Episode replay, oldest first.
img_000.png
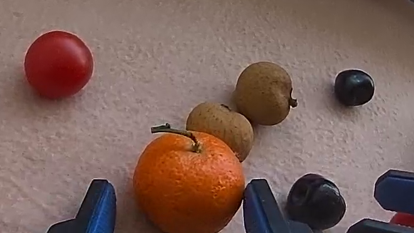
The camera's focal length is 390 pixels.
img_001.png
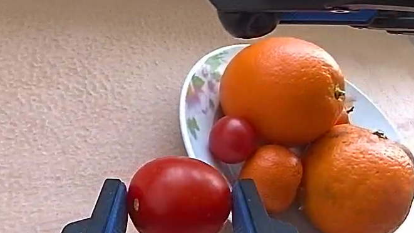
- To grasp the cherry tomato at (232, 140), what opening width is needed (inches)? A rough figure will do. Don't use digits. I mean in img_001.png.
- one inch
